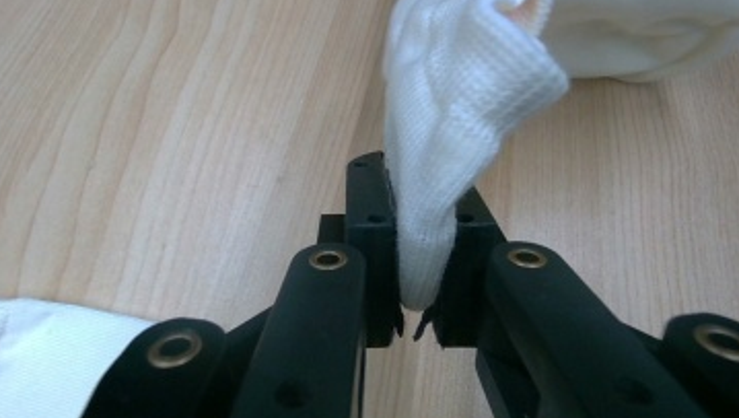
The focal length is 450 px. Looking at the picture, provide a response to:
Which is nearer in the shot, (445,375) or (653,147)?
(445,375)

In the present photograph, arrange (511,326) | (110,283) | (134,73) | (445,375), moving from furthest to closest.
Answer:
(134,73) > (110,283) > (445,375) > (511,326)

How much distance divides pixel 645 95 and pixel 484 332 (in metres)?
0.123

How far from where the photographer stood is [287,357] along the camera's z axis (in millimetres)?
57

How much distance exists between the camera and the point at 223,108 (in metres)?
0.173

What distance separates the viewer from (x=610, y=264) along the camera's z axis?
13.1 centimetres

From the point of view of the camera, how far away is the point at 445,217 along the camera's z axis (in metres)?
0.084

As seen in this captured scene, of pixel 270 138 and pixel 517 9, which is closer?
pixel 517 9

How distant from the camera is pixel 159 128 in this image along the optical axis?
172 millimetres

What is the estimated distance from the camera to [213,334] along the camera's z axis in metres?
0.063

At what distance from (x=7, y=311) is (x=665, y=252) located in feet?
0.653

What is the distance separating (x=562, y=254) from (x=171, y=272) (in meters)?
0.122

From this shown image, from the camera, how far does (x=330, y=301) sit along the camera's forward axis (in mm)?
67

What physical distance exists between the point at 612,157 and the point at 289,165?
109 mm

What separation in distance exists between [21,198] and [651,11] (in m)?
0.220

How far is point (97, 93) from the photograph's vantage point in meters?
0.183

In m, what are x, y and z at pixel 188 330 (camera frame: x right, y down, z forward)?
(-0.026, 0.017, 0.064)

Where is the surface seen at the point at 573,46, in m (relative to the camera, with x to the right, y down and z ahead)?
(0.067, -0.053, 0.145)

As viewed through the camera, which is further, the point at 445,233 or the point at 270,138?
the point at 270,138

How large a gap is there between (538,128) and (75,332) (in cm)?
16.3

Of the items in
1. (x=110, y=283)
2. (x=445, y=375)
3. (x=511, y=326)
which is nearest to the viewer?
(x=511, y=326)

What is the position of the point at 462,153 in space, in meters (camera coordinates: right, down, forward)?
(0.016, -0.010, 0.079)

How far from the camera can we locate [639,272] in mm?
129
